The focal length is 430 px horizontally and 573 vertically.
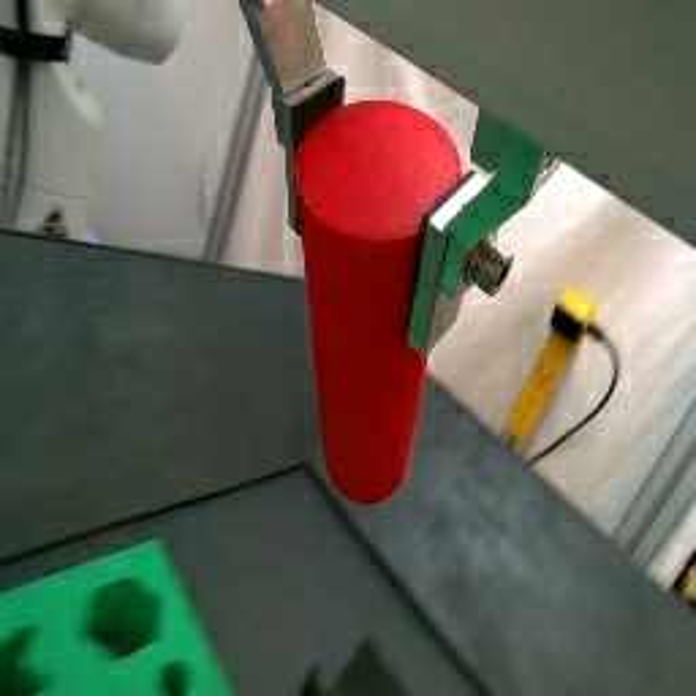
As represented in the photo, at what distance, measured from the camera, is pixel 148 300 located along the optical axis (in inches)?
18.02

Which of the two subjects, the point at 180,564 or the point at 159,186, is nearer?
the point at 180,564

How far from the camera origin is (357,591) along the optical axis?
0.493m

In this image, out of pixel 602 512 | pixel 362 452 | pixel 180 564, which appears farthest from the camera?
pixel 602 512

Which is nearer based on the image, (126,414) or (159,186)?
(126,414)

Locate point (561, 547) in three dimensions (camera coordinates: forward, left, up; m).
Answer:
(0.512, -0.269, -0.179)

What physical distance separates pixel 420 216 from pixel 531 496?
51.1cm

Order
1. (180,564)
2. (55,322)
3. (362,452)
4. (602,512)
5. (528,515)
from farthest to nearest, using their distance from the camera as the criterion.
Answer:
(602,512)
(528,515)
(180,564)
(55,322)
(362,452)

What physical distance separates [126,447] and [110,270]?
0.136m

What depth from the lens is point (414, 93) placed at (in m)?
0.783

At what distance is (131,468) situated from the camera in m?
0.422

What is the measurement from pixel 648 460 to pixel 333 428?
56.7 cm

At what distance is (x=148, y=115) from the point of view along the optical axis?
89.6 centimetres

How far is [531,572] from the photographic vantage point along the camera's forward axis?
19.85 inches

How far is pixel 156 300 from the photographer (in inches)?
18.33

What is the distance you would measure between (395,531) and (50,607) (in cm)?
37.9

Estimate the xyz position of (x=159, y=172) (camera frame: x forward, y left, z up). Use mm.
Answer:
(954, 407, 302)

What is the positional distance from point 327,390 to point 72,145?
1.656 feet

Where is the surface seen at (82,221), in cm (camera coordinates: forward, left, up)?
(56.3, 34.2, 12.9)

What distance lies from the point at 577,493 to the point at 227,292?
536 mm

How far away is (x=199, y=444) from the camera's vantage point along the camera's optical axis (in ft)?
1.588

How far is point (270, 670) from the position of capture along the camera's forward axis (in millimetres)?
379
